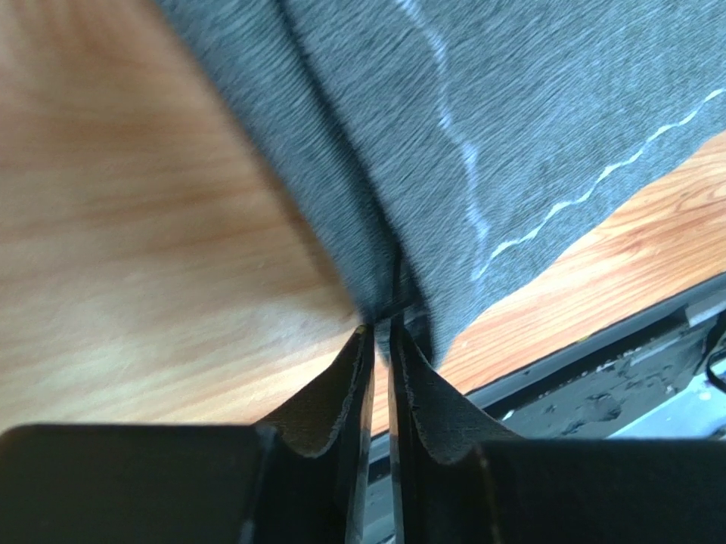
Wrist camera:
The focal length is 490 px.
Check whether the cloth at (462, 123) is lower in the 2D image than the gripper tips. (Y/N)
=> N
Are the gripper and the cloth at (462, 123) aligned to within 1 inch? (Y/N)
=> N
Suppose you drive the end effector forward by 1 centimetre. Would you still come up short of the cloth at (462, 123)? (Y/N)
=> Y
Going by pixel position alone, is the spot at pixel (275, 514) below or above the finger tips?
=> below
